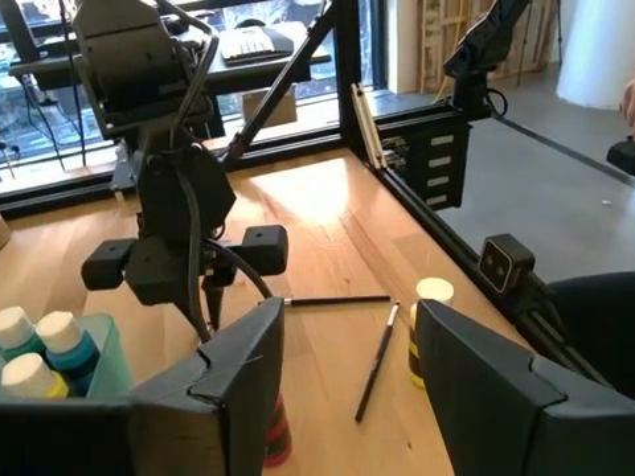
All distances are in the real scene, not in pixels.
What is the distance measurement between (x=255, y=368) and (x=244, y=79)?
44.64 inches

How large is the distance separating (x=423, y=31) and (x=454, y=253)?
11.357 ft

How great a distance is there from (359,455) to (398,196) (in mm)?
391

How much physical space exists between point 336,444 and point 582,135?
9.835 feet

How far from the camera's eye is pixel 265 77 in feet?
3.655

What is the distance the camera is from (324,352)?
15.92 inches

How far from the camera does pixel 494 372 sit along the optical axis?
69 millimetres

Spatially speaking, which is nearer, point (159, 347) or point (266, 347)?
point (266, 347)

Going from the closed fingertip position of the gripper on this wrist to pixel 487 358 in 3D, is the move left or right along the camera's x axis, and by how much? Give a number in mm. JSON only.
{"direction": "right", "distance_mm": 20}

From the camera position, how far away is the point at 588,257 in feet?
5.736

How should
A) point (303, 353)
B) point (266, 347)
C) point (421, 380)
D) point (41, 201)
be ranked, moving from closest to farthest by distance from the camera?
point (266, 347) → point (421, 380) → point (303, 353) → point (41, 201)

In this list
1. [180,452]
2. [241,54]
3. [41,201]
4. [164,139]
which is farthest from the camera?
[241,54]

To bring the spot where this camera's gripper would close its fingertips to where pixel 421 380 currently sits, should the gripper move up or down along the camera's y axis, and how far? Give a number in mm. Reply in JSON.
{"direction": "down", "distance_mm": 99}

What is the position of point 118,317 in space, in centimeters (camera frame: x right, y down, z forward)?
(-22.2, 8.9, 46.9)

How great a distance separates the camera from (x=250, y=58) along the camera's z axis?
44.61 inches

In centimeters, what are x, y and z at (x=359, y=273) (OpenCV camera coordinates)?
(4.8, 4.1, 49.6)

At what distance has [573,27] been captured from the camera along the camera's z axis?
3.003 meters

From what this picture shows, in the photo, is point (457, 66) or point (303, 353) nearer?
point (303, 353)

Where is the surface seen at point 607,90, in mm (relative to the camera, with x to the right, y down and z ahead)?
(1984, -1009, 2947)

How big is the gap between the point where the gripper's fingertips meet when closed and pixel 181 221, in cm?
20.6

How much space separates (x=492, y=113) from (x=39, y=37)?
113.3 centimetres

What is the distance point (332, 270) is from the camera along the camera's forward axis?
19.78 inches

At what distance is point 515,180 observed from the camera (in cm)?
231.7

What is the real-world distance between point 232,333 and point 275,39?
130.8 centimetres

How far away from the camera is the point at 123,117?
0.298m

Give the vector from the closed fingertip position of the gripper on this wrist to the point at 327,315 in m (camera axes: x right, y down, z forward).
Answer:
(0.002, 0.060, 0.334)

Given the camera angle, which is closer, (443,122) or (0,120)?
(443,122)
